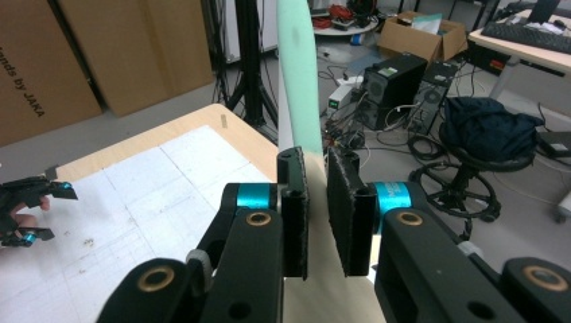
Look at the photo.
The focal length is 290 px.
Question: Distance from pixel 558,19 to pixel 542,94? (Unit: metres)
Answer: 1.004

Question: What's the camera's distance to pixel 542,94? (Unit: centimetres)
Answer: 209.0

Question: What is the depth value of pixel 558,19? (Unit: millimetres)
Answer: 1316

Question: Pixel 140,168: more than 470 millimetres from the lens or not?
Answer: yes

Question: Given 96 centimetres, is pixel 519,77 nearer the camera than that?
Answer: no

